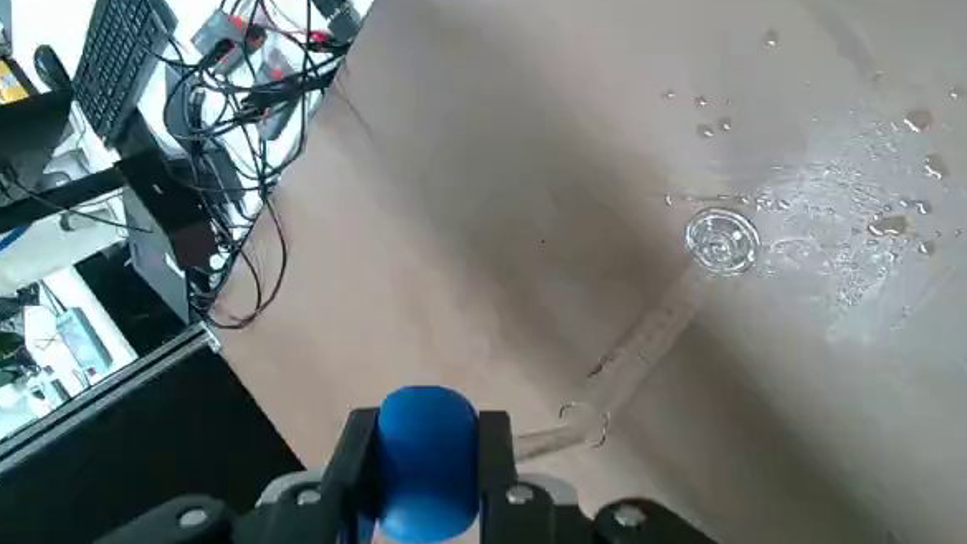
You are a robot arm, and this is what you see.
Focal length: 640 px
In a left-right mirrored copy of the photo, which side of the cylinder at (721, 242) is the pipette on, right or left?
Right.
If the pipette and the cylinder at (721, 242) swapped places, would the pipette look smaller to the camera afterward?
Yes.
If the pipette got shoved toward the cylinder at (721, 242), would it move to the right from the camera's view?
Yes.
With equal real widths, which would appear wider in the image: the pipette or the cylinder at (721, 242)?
The pipette.
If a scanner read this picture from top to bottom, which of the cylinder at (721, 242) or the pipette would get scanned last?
The pipette.
